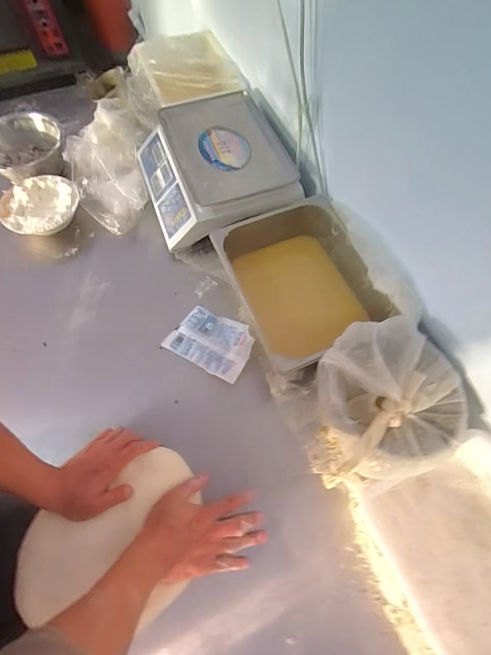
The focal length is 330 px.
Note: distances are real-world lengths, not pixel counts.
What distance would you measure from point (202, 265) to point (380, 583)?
66.3cm

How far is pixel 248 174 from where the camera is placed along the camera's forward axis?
717 millimetres

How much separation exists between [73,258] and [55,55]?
2102 millimetres

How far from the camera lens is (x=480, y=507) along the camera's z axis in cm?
51.0

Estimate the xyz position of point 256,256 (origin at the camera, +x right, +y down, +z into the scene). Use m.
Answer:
(0.026, -0.166, 0.770)

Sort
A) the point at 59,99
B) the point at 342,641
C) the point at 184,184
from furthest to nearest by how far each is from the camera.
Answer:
the point at 59,99 > the point at 184,184 > the point at 342,641

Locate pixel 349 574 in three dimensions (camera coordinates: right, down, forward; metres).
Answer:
(0.159, 0.379, 0.506)

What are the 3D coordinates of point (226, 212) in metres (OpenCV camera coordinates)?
(-0.041, -0.247, 0.708)

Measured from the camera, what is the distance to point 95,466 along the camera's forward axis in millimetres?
508

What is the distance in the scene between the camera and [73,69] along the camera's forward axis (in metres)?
2.00

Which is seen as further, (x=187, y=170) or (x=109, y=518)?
(x=187, y=170)

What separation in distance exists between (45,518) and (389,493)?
518 millimetres

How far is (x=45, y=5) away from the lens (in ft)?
5.95

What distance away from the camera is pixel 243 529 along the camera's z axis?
494mm

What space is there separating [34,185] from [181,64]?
52.5 cm

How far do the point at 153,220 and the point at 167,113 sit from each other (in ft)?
0.93

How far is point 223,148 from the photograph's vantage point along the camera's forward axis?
748 millimetres

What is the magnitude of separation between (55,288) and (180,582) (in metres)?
0.63

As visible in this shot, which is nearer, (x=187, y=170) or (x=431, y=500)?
(x=431, y=500)

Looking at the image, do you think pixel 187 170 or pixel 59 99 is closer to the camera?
pixel 187 170

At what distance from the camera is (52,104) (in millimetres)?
1030

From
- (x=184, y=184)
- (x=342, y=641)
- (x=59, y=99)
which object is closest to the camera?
(x=342, y=641)

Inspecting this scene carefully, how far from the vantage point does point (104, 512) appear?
19.87 inches
